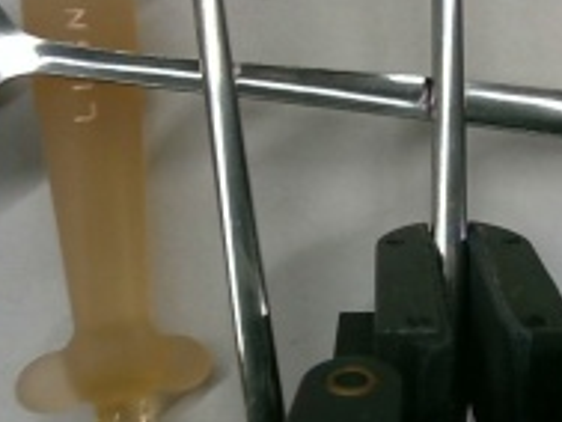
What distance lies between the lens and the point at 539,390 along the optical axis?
61mm

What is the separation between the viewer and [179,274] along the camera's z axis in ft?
0.38

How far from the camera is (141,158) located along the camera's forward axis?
0.370 ft

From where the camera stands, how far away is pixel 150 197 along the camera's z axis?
0.12m

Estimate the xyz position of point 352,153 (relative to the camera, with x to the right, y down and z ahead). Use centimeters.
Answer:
(1.3, -1.1, 11.8)

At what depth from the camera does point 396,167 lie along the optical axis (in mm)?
117

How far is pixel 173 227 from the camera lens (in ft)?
0.39

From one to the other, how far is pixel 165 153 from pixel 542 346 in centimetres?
8.0

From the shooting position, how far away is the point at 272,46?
12.6cm

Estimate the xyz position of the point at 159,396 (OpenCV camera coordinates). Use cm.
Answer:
(-1.9, 3.0, 10.6)

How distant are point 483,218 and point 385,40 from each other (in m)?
0.04

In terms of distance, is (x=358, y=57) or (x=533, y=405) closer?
(x=533, y=405)

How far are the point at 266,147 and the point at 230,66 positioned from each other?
0.075ft

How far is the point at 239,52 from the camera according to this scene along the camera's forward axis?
0.13 m

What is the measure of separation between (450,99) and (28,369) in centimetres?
7.6

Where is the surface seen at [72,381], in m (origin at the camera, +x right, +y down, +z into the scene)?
(-0.031, 0.026, 0.103)

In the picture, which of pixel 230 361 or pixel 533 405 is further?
pixel 230 361

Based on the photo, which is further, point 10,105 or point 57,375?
point 10,105

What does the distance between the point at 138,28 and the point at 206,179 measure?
0.03 m

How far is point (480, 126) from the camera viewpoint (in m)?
0.11

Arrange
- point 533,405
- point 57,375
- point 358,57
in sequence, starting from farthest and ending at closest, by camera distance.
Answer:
1. point 358,57
2. point 57,375
3. point 533,405

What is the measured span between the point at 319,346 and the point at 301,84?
0.04 m

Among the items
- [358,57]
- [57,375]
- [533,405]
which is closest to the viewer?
[533,405]
